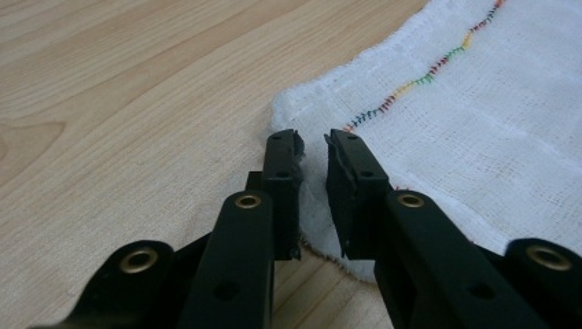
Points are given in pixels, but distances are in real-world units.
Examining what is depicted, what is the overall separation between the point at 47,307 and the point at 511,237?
0.15 meters

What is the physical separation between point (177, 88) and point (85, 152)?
4.2 cm

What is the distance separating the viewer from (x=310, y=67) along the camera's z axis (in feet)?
0.44

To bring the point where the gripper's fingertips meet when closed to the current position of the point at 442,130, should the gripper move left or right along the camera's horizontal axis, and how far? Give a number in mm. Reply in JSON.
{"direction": "right", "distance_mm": 54}

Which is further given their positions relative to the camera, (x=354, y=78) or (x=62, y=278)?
(x=354, y=78)

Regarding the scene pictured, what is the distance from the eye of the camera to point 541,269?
0.05 metres

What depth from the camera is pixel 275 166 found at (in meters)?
0.08

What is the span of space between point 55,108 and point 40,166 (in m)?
0.03

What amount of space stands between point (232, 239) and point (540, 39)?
190 mm

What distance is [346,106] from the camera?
0.400 feet

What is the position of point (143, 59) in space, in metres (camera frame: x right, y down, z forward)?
(-0.064, -0.046, 0.129)

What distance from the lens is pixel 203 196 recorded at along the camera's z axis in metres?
0.10

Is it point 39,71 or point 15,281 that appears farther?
point 39,71

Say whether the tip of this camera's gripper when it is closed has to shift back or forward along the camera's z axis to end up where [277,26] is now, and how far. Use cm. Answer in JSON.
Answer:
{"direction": "forward", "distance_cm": 3.1}

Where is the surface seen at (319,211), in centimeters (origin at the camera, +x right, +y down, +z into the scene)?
(1.0, 1.5, 9.6)

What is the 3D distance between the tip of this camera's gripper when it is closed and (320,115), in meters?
0.03

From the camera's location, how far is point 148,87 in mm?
123

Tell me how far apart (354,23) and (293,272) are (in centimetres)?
12.2

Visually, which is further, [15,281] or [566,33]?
[566,33]

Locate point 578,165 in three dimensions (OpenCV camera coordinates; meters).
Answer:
(0.120, 0.000, 0.122)

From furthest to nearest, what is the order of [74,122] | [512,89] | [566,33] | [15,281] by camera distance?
[566,33]
[512,89]
[74,122]
[15,281]

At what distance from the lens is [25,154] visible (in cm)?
10.6

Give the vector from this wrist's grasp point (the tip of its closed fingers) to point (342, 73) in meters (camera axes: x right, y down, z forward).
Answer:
(0.013, -0.047, 0.020)

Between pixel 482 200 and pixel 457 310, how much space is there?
0.08 m

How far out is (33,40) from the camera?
0.13 metres

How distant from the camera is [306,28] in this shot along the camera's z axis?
0.476 feet

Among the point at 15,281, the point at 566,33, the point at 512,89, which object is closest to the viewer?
the point at 15,281
